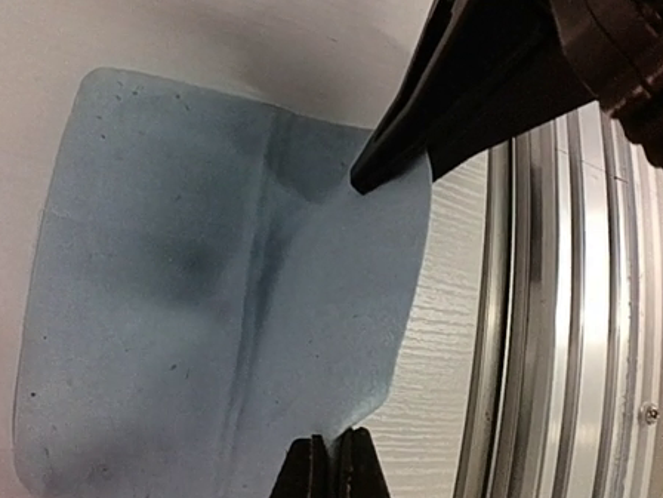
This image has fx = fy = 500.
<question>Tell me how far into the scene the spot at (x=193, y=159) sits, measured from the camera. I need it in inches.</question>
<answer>6.3 in</answer>
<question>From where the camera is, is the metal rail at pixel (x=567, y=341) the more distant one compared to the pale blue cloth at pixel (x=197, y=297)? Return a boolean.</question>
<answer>true</answer>
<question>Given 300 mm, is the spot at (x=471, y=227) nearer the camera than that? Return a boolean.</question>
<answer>true</answer>
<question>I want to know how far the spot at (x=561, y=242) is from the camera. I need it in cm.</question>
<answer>21.0 cm</answer>
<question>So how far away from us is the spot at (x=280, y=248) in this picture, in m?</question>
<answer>0.168 m</answer>
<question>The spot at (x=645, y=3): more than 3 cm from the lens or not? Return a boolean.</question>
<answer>true</answer>
